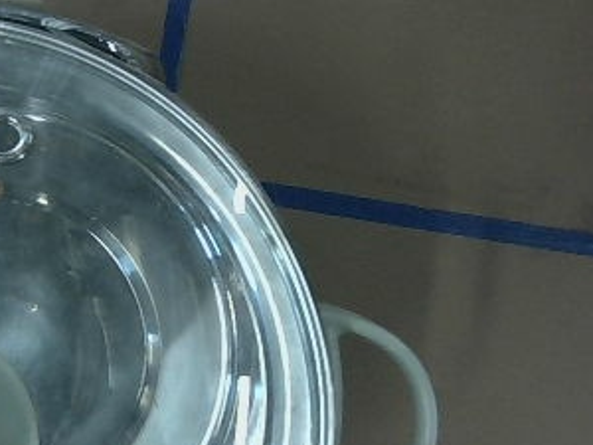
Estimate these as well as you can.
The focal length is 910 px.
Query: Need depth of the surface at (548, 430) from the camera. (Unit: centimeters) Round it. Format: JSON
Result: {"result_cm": 43}
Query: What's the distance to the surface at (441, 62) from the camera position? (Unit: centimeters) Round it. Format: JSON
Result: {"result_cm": 41}
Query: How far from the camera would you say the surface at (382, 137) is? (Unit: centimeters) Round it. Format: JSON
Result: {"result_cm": 41}
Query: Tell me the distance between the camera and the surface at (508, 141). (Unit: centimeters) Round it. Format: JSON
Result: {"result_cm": 42}
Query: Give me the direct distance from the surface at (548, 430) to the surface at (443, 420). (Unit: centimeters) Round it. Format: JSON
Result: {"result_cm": 5}
